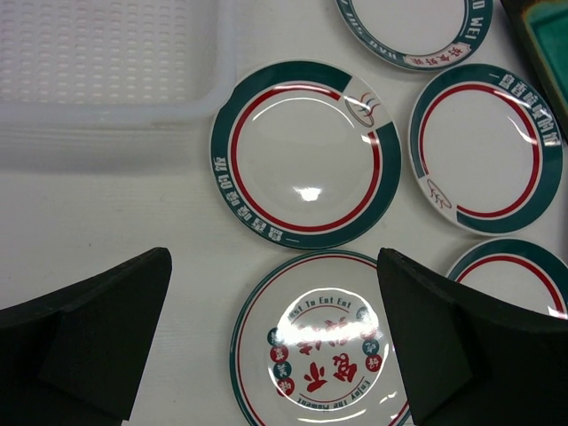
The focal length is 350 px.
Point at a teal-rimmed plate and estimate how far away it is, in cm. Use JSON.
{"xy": [306, 151], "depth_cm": 36.0}
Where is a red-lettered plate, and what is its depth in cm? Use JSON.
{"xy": [324, 351], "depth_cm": 34.4}
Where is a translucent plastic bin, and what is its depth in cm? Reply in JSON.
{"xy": [107, 116], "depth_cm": 23.6}
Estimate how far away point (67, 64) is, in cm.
33.0
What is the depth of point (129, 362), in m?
0.112
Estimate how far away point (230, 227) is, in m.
0.343
